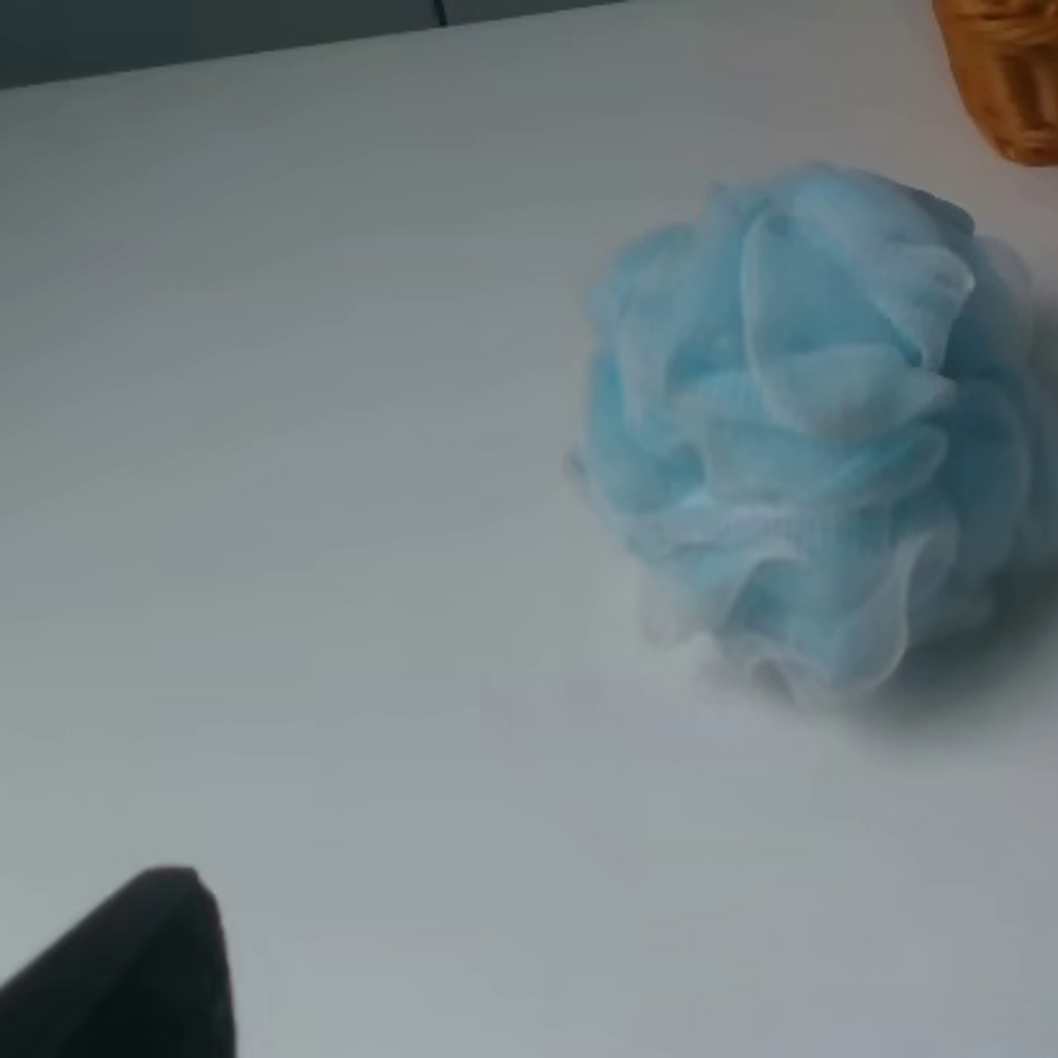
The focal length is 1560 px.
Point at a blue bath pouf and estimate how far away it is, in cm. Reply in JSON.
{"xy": [825, 445], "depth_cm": 39.4}
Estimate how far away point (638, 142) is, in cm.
63.0
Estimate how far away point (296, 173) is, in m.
0.635
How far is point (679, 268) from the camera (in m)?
0.427
